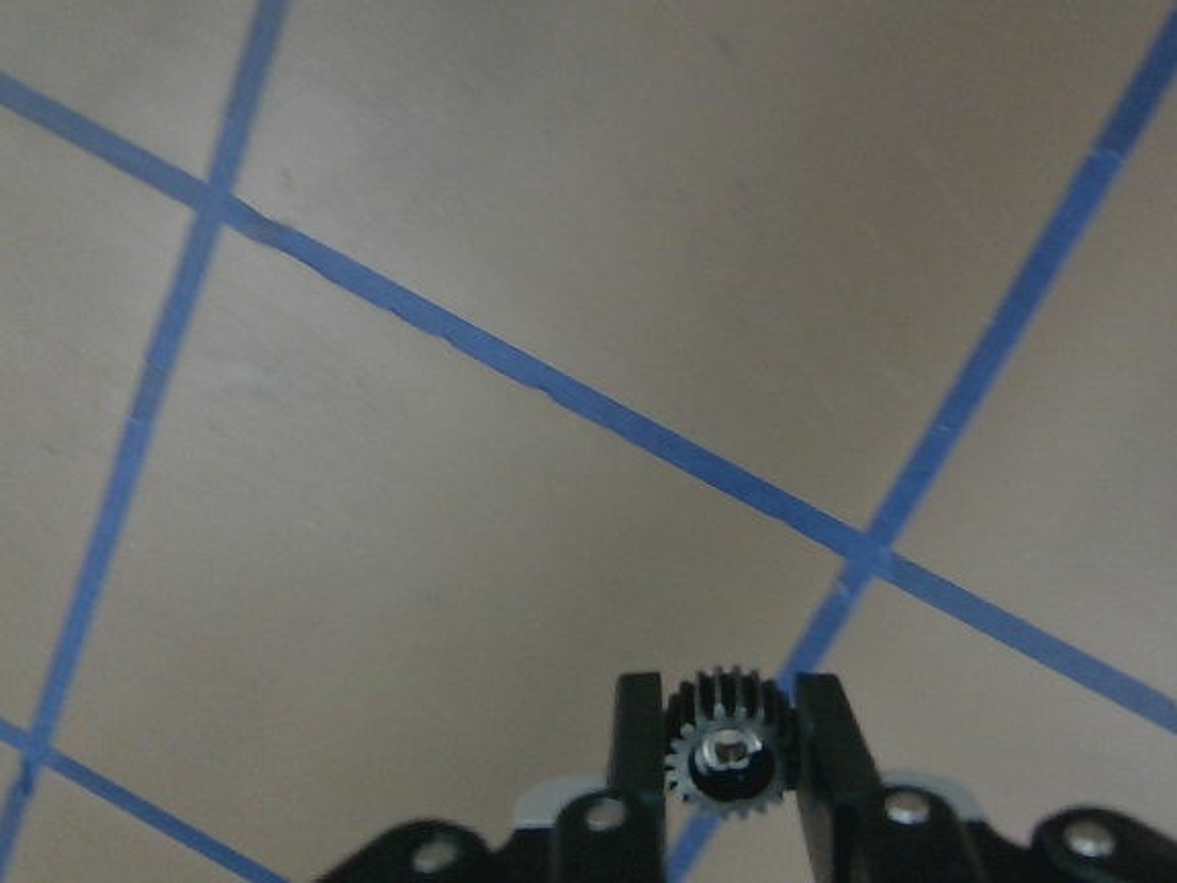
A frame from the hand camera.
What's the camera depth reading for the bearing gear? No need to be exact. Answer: about 0.14 m
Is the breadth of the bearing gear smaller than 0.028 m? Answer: yes
